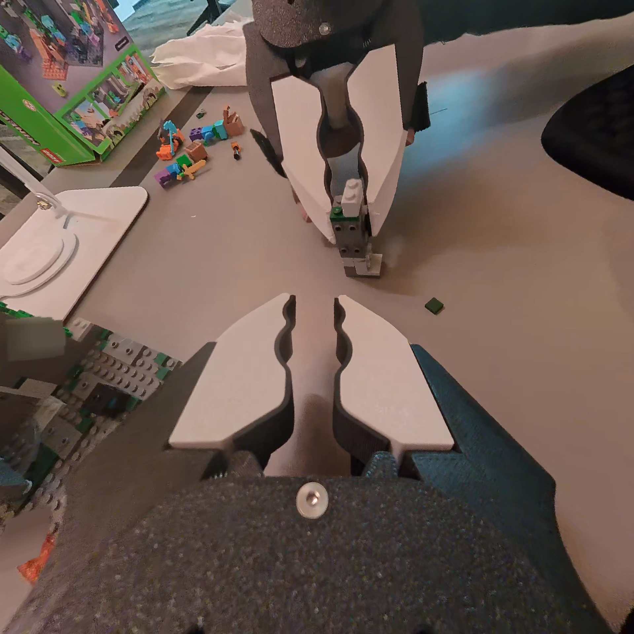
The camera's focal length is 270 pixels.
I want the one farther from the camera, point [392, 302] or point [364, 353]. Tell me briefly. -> Point [392, 302] is more distant.
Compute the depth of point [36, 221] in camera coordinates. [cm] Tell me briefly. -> Point [36, 221] sits about 31.5 centimetres away.
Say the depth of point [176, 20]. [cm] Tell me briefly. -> I'd estimate 333.8 centimetres.
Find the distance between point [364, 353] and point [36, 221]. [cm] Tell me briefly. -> About 43.2 centimetres apart.
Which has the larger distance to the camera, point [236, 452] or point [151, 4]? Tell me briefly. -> My answer is point [151, 4].
